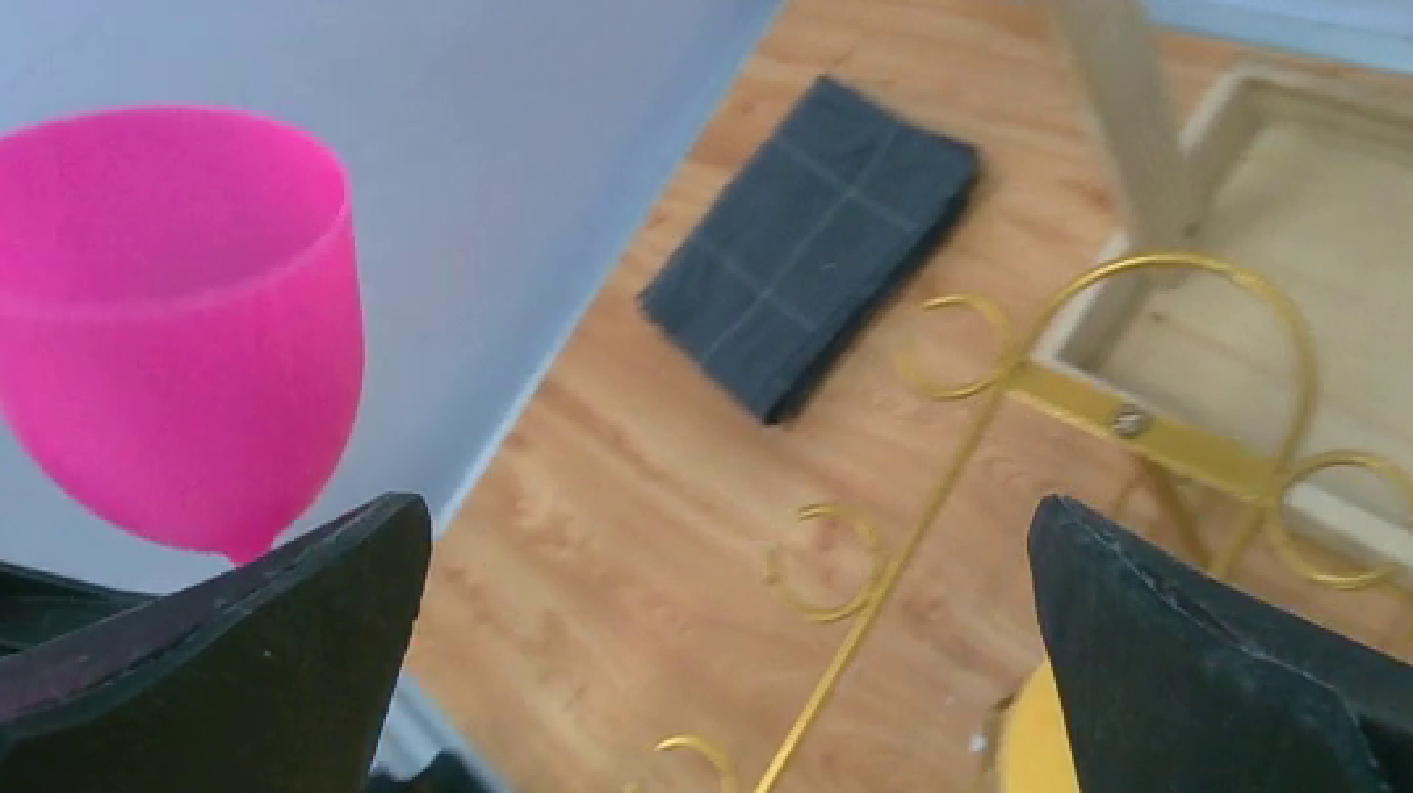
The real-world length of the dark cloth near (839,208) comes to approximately two hundred thirty-four millimetres.
